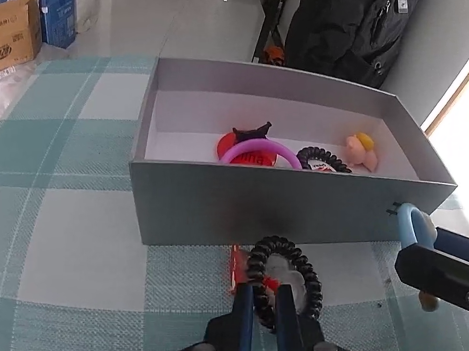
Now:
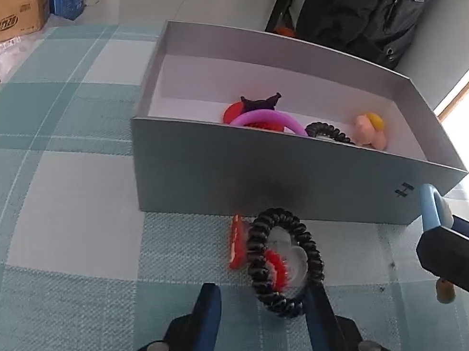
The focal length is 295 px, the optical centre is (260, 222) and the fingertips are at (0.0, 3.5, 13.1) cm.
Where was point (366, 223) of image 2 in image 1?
[361, 242]
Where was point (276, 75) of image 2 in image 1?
[267, 103]
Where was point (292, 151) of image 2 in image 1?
[284, 183]
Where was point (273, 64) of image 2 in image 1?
[262, 94]
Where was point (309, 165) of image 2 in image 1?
[302, 195]
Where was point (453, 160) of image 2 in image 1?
[441, 174]
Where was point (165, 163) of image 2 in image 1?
[165, 201]
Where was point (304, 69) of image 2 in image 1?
[293, 96]
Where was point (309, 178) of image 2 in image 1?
[303, 206]
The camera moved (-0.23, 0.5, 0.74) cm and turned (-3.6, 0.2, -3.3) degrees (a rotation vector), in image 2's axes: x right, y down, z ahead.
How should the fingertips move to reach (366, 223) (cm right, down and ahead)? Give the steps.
In image 1: (361, 242)
Lens distortion: small
Without the rotation = (361, 242) rotated by (3.6, -0.2, 3.3) degrees = (359, 229)
Disparity in x = 359 - 366 = -7 px, too small to triangulate
Depth ~ 18.2 cm
Right of the camera ~ 6.8 cm
Down from the camera ~ 0.1 cm
Offset = (right, down, depth) - fingertips = (6.8, 0.1, 18.2) - (0.0, 3.5, 13.1) = (6.8, -3.4, 5.1) cm
Between the fingers? no
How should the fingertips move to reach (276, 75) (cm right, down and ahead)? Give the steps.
In image 1: (267, 103)
Lens distortion: too large to triangulate
Depth ~ 18.2 cm
Right of the camera ~ 1.1 cm
Down from the camera ~ -10.0 cm
Offset = (right, down, depth) - fingertips = (1.1, -10.0, 18.2) - (0.0, 3.5, 13.1) = (1.1, -13.5, 5.1) cm
Between the fingers? no
